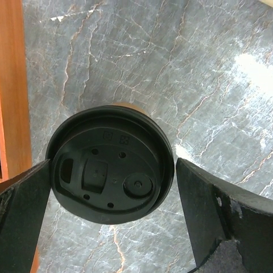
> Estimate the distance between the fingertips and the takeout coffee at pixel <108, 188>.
17 mm.
